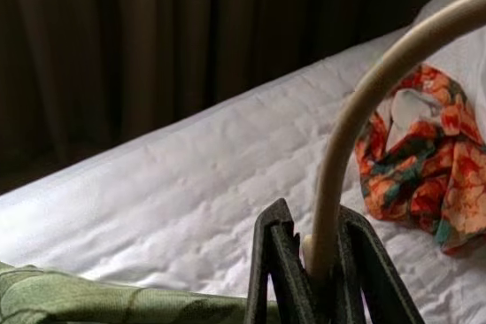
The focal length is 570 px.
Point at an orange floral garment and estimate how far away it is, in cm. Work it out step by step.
Position in the image: (433, 186)
Opposite edges: (364, 195), (481, 138)
Apparent size = √((481 - 364)² + (195 - 138)²) = 130 px
Physical size ≈ 23.1 cm
Distance = focal length · physical size / apparent size = 570 · 23.1 / 130 = 101.3 cm
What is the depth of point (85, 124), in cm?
197.1
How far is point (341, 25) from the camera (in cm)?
206.9
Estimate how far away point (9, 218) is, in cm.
91.1
